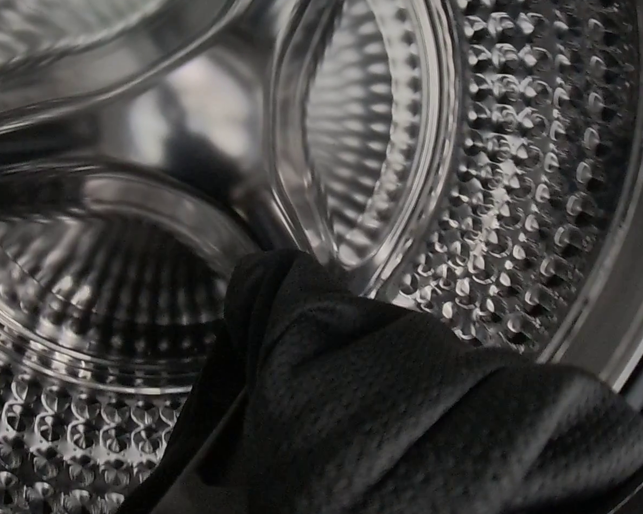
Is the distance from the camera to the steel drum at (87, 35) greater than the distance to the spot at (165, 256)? No.
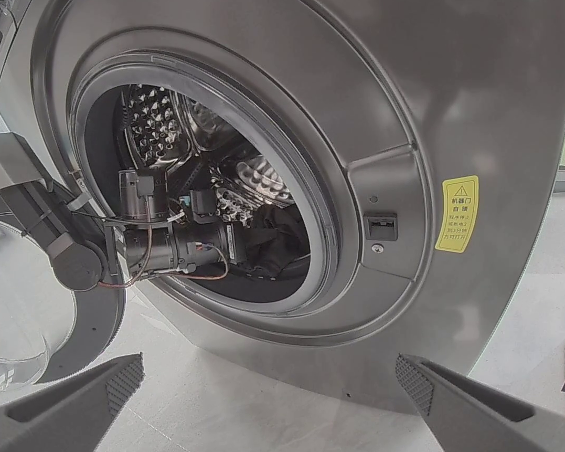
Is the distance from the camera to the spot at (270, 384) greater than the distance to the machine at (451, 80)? Yes.
